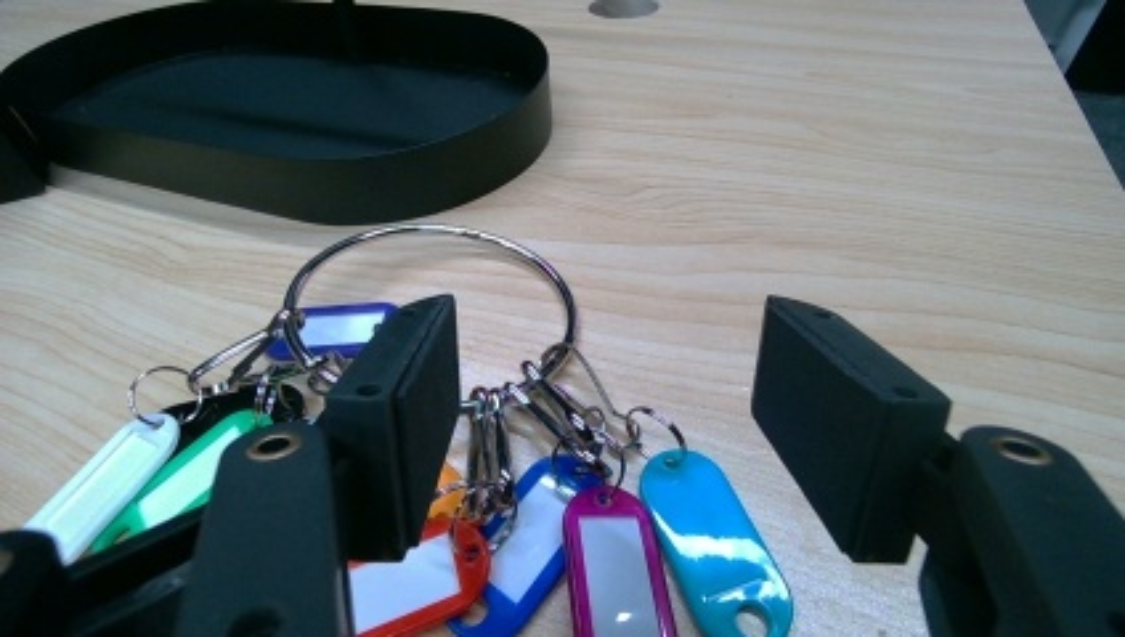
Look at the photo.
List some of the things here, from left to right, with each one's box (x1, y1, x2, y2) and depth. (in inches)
black oval tray: [0, 0, 552, 223], 12.0 in
plastic key tag: [27, 414, 180, 563], 5.9 in
plastic key tag: [90, 409, 271, 552], 5.6 in
plastic key tag: [268, 303, 398, 361], 7.2 in
plastic key tag: [350, 518, 491, 637], 4.9 in
plastic key tag: [427, 462, 464, 520], 5.4 in
plastic key tag: [448, 457, 602, 637], 5.0 in
plastic key tag: [562, 486, 677, 637], 4.7 in
plastic key tag: [639, 449, 793, 637], 4.8 in

